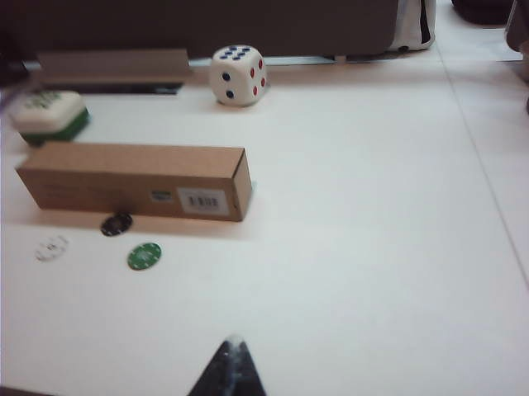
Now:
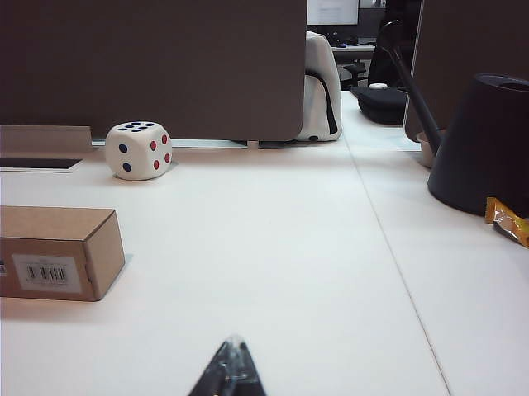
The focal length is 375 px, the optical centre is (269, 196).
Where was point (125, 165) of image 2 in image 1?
[228, 92]
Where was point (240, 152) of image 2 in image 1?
[329, 68]
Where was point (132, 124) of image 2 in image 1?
[230, 51]
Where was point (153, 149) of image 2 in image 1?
[252, 76]
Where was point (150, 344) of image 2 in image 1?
[289, 256]
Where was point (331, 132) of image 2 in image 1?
[424, 41]
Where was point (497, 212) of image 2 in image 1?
out of view
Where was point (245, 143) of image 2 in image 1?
[333, 58]
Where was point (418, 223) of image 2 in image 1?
[515, 148]
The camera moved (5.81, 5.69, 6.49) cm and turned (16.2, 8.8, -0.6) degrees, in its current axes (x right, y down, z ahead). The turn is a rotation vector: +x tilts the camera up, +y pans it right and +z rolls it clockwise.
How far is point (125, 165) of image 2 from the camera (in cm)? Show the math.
Match in image 1: (228, 92)
Lens distortion: small
Without the rotation = (228, 92) rotated by (-16.2, -8.8, 0.6) degrees = (171, 199)
Disparity in x = 171 − 125 = 46 px
Pixels from centre = 171 − 269 = -98 px
Depth = (focal length × move right − pixels from centre × move ahead) / disparity = (375 × 5.81 − (-98) × 6.49) / 46 = (2178.75 − (-636.02)) / 46 = 2814.77 / 46 = 61.2 cm
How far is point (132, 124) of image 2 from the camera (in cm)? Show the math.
Match in image 1: (230, 51)
Lens distortion: small
Without the rotation = (230, 51) rotated by (-16.2, -8.8, 0.6) degrees = (175, 161)
Disparity in x = 175 − 132 = 43 px
Pixels from centre = 175 − 269 = -94 px
Depth = (focal length × move right − pixels from centre × move ahead) / disparity = (375 × 5.81 − (-94) × 6.49) / 43 = (2178.75 − (-610.06)) / 43 = 2788.81 / 43 = 64.9 cm
